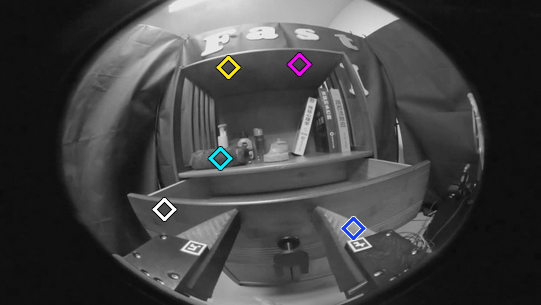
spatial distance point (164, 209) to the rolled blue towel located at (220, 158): 24 cm.
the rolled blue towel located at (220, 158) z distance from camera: 38 cm.
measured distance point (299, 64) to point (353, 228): 55 cm.
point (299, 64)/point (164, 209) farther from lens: Point (299, 64).
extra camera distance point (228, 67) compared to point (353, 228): 31 cm.
